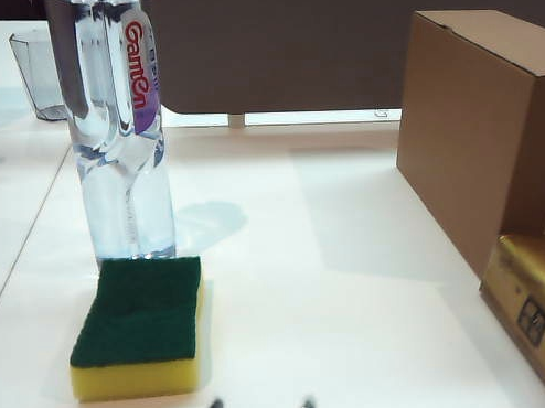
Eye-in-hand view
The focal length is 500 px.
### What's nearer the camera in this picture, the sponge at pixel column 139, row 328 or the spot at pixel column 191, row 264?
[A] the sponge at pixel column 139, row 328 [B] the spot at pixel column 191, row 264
A

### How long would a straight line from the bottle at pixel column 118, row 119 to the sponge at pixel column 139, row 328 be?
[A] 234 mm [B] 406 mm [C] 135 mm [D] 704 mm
C

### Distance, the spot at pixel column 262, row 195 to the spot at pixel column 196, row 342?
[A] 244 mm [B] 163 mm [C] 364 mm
A

